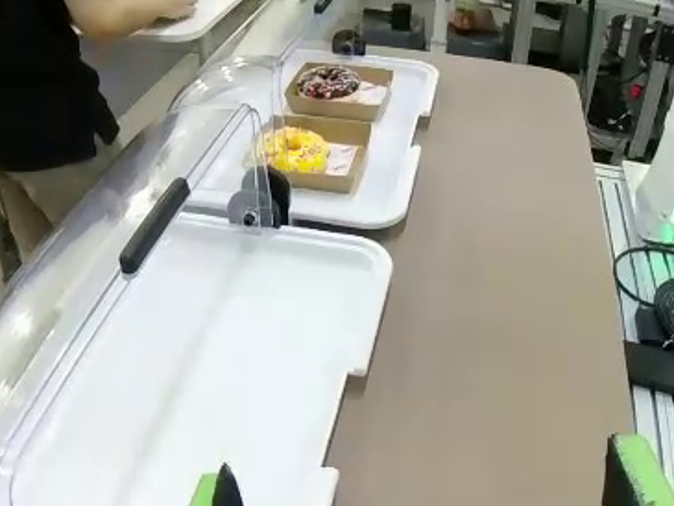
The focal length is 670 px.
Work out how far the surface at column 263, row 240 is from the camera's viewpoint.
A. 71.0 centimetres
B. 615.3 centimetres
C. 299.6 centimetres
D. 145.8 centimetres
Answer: A.
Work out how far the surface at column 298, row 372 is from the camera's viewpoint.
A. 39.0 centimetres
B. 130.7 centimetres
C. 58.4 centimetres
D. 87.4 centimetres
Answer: C.
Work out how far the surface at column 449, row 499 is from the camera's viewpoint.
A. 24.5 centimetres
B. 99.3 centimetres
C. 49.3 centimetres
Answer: C.
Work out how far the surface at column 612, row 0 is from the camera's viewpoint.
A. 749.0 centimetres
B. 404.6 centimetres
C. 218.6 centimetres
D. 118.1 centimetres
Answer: C.
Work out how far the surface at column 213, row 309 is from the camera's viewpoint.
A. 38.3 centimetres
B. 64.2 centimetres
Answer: B.
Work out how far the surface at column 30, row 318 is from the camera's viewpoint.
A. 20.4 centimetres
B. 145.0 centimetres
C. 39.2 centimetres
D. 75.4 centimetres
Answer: C.
